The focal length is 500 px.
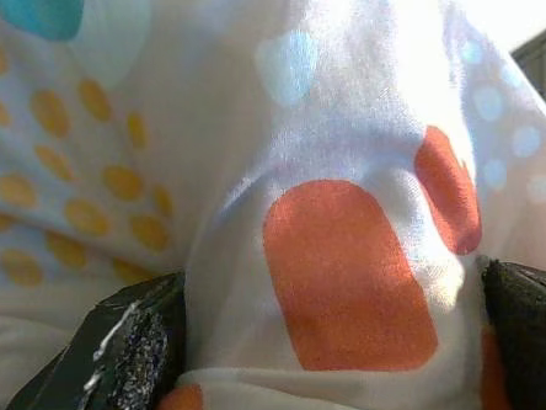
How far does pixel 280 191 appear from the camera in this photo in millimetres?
88

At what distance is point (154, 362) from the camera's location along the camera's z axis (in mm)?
79

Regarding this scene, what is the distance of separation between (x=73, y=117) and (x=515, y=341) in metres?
0.092

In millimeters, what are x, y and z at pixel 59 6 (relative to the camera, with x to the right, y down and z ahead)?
(-37, -34, 89)

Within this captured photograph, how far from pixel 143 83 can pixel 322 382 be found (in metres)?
0.062

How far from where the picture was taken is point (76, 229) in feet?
0.315

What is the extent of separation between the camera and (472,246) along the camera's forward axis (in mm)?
102

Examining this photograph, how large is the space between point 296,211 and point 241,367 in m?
0.028

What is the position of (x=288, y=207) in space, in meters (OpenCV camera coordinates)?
(0.003, 0.001, 0.088)

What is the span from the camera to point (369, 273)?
0.278 feet

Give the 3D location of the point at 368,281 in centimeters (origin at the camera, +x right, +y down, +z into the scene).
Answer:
(1.6, 1.3, 8.4)

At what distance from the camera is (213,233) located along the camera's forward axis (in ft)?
0.293

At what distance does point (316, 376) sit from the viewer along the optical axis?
7.7cm

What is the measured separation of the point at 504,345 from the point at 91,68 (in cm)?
9.3

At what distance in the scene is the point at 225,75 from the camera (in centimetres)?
8.9

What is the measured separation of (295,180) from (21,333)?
57 mm

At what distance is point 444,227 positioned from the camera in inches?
3.83

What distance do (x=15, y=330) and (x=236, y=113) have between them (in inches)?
2.22
